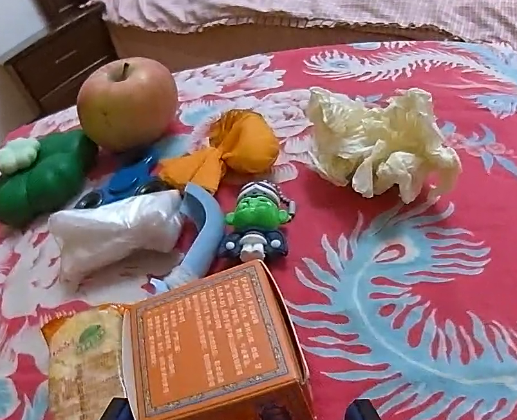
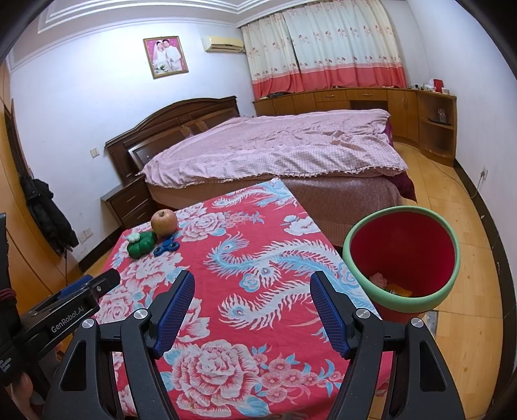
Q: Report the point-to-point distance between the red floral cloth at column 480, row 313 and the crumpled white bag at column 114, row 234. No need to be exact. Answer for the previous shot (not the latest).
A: 0.17 m
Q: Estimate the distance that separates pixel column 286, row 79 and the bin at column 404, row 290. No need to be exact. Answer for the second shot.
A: 3.45 m
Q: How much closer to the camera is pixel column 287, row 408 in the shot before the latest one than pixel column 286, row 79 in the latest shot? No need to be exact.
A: 2.60 m
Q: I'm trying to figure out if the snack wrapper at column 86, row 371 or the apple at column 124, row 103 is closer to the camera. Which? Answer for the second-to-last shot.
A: the snack wrapper
